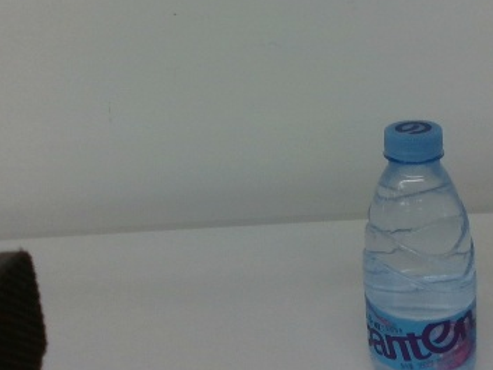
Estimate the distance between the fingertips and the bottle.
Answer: 23.8 centimeters.
